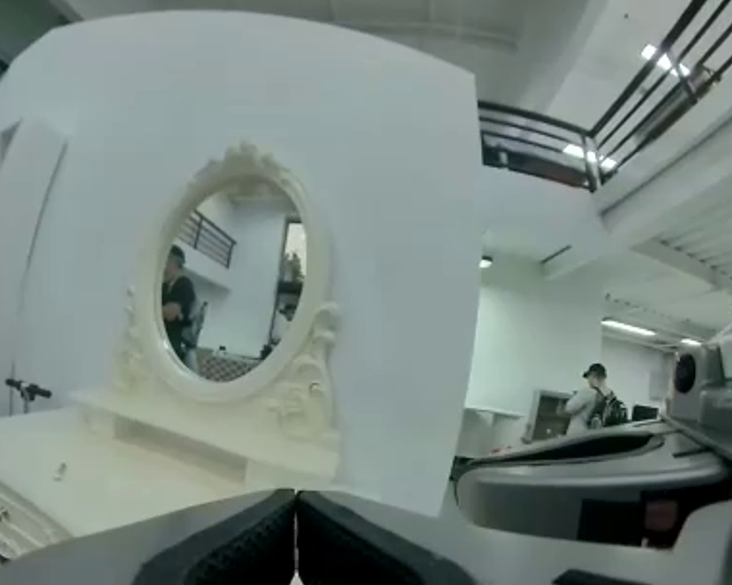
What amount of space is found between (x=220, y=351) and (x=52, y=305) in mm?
769

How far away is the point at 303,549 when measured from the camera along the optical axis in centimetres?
7.6

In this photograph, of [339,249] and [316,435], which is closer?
[316,435]

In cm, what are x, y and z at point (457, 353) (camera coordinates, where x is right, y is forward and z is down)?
(21.9, 68.4, 13.7)

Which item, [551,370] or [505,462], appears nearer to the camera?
[505,462]

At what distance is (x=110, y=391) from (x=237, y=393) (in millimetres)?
422

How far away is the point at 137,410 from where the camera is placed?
0.531 meters

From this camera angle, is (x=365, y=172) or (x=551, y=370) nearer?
(x=365, y=172)

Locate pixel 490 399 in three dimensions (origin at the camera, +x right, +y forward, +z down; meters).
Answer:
(1.637, 3.545, 1.297)

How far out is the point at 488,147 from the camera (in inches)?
116.99

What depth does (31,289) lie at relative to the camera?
702 millimetres

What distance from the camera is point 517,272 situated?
396.1 cm

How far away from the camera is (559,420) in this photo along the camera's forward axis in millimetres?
3540

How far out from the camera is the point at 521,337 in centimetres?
376.8

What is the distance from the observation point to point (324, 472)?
464 millimetres

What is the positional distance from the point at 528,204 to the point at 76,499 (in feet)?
11.876

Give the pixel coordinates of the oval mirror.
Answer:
[234, 274]

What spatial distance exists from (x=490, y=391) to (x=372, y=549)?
13.233 feet
